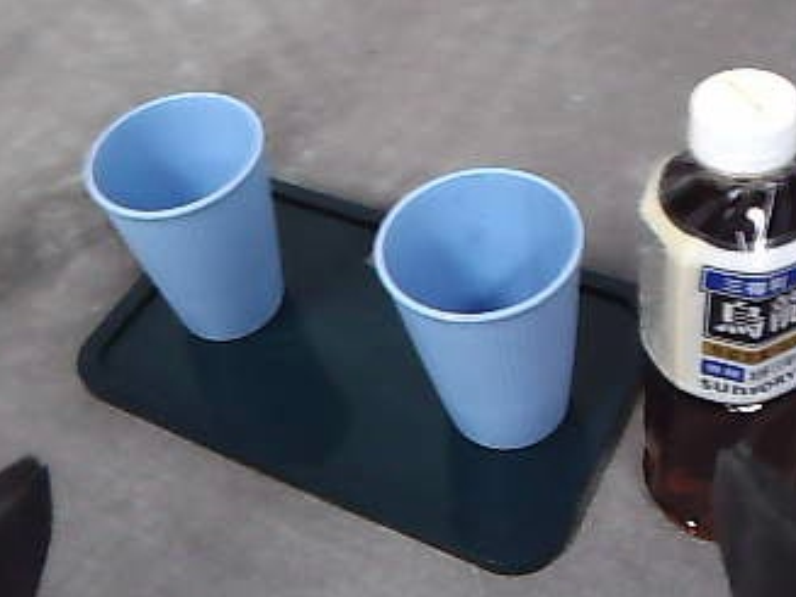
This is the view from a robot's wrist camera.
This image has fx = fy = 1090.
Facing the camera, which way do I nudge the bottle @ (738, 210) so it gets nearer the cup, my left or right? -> right
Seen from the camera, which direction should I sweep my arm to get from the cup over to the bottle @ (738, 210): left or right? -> right
